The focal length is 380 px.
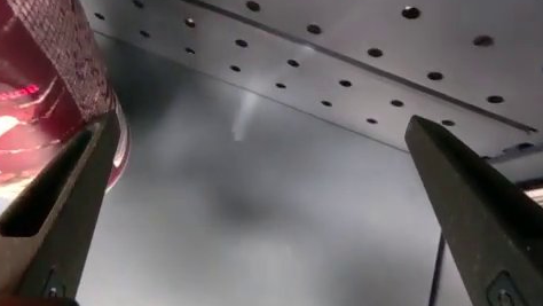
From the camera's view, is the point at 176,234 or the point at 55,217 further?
the point at 176,234

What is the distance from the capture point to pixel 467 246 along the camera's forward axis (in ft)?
0.319

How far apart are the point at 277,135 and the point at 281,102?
0.019m

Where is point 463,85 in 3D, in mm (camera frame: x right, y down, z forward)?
(74, -26, 150)

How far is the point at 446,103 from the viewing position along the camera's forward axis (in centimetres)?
16.5

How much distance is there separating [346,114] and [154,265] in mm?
124

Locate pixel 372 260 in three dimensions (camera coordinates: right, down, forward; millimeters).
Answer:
(52, 56, 202)

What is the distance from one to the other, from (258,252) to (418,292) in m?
0.085

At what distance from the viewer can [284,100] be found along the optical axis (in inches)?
8.13

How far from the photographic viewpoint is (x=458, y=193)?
100mm

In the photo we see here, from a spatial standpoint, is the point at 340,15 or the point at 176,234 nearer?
the point at 340,15

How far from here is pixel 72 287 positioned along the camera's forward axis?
0.284 ft

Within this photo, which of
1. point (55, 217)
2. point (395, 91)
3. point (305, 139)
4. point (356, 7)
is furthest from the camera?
point (305, 139)

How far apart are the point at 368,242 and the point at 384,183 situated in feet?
0.109

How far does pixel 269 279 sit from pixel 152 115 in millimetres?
104

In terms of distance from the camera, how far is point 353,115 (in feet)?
0.654

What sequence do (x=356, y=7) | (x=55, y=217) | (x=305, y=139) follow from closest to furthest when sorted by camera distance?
(x=55, y=217), (x=356, y=7), (x=305, y=139)

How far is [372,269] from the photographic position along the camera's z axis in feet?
0.659

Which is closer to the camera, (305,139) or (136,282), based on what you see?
(136,282)

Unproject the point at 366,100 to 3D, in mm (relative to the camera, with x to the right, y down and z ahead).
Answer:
(44, -25, 181)

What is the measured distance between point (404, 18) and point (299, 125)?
0.095 meters

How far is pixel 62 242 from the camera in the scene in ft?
0.265

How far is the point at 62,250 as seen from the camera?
0.081 m
